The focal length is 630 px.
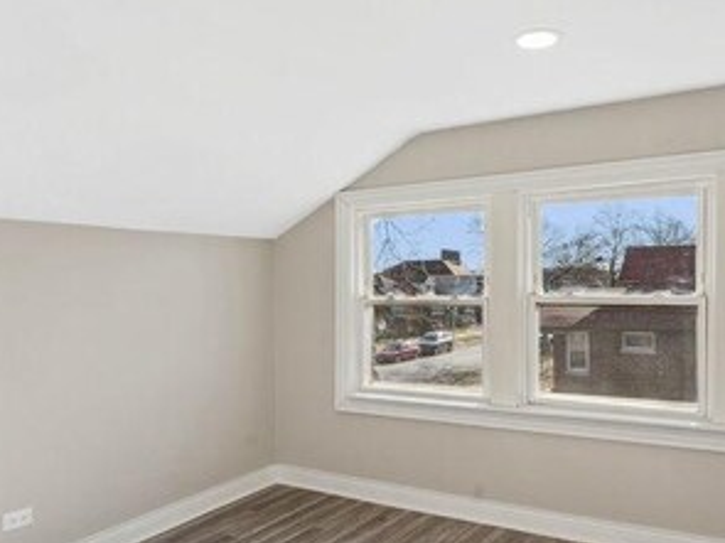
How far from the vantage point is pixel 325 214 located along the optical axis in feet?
14.8

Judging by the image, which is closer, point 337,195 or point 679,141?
point 679,141

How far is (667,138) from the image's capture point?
327 centimetres

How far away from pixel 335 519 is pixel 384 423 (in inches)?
26.5

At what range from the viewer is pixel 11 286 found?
326 cm

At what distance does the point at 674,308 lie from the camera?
131 inches

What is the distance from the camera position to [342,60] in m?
2.75

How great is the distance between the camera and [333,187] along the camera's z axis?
432 centimetres

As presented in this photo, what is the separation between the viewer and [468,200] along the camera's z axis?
3.98 m

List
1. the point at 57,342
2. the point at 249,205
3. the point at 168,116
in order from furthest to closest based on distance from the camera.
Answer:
the point at 249,205, the point at 57,342, the point at 168,116

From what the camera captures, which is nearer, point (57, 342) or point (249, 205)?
point (57, 342)

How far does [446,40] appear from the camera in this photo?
2.61 metres

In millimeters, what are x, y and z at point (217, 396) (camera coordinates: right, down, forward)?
(-943, 840, 4309)

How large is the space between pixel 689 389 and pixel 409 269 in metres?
1.90

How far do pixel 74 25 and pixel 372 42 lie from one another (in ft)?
3.52

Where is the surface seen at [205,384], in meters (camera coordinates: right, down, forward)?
(-1.00, 0.74, 4.23)

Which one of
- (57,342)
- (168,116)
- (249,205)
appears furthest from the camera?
(249,205)

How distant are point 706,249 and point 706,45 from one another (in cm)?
110

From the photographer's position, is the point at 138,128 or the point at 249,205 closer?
the point at 138,128

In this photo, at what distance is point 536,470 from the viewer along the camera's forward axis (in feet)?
12.0

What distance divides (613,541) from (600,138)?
2.25 meters

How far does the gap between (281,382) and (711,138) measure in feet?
10.6

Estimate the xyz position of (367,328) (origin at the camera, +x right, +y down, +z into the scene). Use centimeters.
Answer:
(6, 40, 449)
